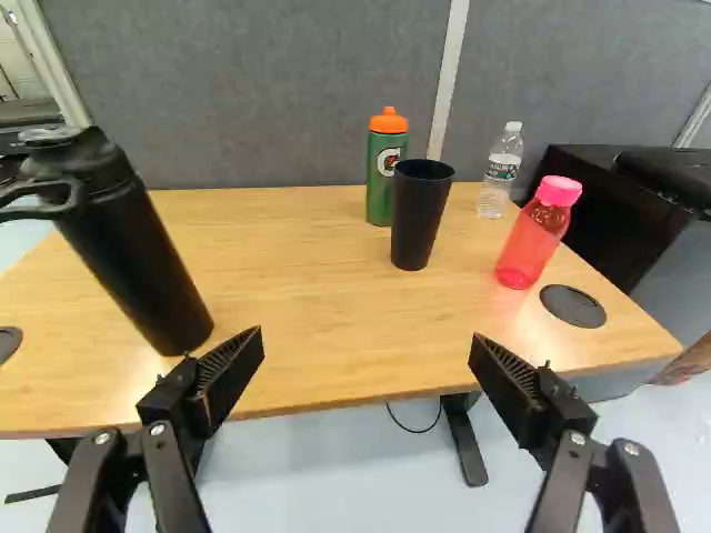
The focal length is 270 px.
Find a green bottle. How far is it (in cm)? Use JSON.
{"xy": [380, 179], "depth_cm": 51.9}
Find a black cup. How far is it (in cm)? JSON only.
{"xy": [420, 217], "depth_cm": 39.8}
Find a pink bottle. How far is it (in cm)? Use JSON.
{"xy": [537, 235], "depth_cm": 38.1}
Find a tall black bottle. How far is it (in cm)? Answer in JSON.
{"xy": [133, 257], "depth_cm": 23.5}
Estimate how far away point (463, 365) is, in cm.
33.7
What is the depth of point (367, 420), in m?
0.928
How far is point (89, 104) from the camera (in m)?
0.579
